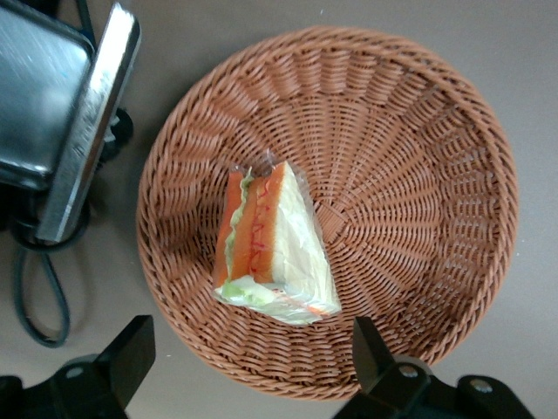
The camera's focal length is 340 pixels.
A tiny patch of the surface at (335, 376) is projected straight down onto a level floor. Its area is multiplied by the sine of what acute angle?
About 37 deg
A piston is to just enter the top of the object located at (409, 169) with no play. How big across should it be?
About 0.27 m
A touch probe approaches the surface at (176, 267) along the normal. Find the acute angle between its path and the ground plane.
About 30 deg
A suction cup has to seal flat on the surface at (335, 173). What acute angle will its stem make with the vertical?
About 2 deg
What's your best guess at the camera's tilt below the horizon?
About 79 deg
